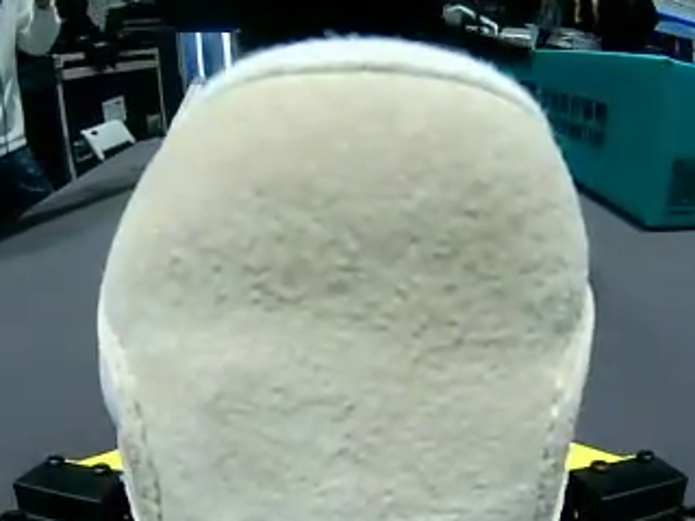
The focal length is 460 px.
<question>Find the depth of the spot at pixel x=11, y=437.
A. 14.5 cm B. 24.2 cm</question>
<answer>A.</answer>
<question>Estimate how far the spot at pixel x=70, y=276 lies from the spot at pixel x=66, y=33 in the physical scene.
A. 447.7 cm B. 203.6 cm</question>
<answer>B.</answer>
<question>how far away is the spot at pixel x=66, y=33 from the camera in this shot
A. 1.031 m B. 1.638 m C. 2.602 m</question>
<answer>B.</answer>
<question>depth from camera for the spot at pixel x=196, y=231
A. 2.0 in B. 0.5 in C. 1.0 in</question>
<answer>A.</answer>
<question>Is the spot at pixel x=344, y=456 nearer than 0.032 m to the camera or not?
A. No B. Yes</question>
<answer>A.</answer>
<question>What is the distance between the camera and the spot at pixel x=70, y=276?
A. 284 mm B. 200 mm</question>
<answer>A.</answer>
